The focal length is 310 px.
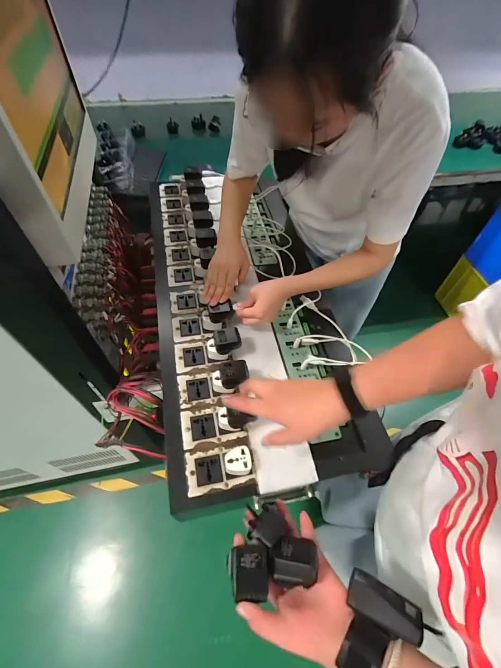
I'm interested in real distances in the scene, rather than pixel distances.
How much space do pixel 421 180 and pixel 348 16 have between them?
27.6 cm

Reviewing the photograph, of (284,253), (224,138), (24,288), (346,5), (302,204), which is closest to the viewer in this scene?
(346,5)

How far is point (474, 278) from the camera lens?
1582 mm

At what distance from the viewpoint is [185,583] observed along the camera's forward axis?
1111mm

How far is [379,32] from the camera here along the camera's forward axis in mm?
322

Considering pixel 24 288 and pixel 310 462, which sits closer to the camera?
pixel 24 288

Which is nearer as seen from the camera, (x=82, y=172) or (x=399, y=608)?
(x=399, y=608)

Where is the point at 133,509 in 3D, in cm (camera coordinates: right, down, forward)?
(-45.2, 67.8, 120.6)

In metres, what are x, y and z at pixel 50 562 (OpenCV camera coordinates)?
(-0.724, 0.825, 1.127)

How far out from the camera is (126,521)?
3.854 feet

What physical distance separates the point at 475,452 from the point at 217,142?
1.335 meters

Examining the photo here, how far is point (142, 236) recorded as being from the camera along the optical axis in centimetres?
102.7

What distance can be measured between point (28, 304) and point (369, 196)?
0.580m

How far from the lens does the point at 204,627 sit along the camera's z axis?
1.039m

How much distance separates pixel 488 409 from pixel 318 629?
0.881ft

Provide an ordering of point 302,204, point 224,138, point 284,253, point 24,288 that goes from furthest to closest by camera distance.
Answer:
point 224,138 → point 284,253 → point 302,204 → point 24,288

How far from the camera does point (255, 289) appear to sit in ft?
1.938

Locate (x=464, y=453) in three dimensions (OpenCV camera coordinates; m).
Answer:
(0.176, 0.099, 0.257)

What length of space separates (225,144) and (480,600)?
141.1 cm

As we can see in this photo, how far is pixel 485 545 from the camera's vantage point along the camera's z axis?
0.208 meters

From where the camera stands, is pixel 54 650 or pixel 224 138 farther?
pixel 224 138

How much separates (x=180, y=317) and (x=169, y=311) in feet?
0.095

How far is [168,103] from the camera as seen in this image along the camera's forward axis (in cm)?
145.8
